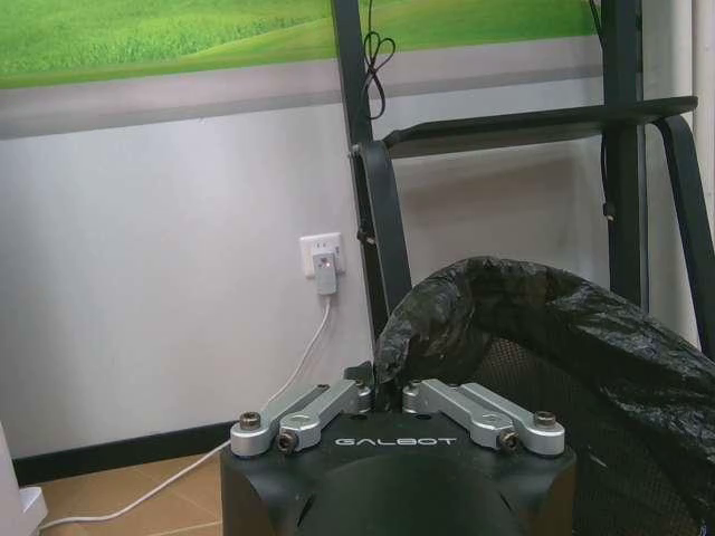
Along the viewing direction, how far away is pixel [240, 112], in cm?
Roughly 85.4 cm from the viewpoint.

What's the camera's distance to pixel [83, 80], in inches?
I'd say 31.9 in.

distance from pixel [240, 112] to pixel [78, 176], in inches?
About 13.1 in apart.

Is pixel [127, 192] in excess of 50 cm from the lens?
Yes

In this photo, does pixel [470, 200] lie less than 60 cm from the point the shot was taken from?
No

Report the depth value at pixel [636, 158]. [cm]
Maybe 84.1 cm.

